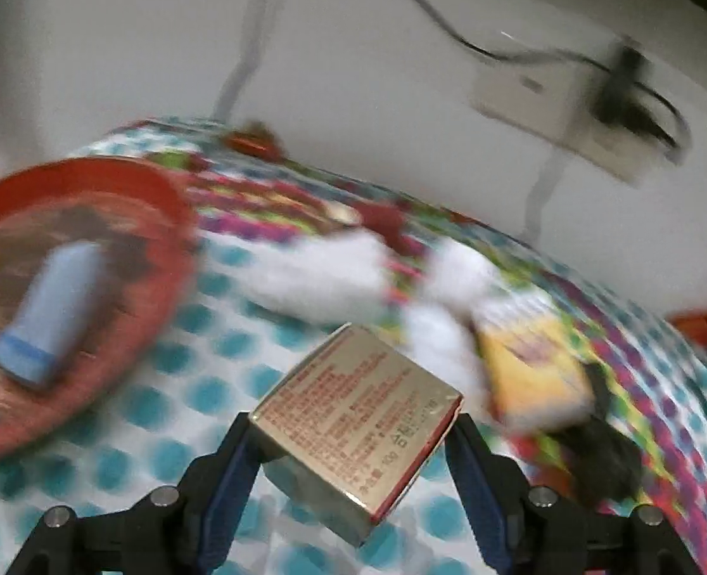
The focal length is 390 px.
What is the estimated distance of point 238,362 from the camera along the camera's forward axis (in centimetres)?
21.9

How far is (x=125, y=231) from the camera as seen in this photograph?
292mm

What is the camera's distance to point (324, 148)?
422 millimetres

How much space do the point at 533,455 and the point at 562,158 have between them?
0.891 ft

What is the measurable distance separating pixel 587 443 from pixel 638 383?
5.35 inches

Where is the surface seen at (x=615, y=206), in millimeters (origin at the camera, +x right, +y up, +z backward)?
(261, 85, -321)

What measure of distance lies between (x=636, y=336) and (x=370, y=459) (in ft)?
1.165

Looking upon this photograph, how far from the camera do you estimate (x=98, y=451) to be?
0.158 metres

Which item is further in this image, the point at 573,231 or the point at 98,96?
the point at 98,96

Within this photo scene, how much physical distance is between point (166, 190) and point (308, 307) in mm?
179

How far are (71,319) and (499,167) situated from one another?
0.381 meters

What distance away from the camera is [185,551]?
0.191 feet

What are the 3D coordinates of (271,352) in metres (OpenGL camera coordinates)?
(-0.050, -0.039, -0.230)

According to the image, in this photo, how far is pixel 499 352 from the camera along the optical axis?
0.720ft

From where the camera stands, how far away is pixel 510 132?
331 mm

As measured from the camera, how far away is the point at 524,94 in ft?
0.987

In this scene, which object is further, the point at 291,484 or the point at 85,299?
the point at 85,299

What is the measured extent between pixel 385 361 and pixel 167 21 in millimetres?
534

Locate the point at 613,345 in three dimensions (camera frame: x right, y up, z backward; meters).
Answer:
(0.237, -0.049, -0.294)

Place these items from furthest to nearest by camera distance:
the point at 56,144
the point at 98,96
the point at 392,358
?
the point at 56,144 → the point at 98,96 → the point at 392,358

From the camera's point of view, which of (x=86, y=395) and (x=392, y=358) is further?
(x=86, y=395)

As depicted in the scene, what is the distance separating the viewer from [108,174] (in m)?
0.323

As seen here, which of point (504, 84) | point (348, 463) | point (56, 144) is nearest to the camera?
point (348, 463)
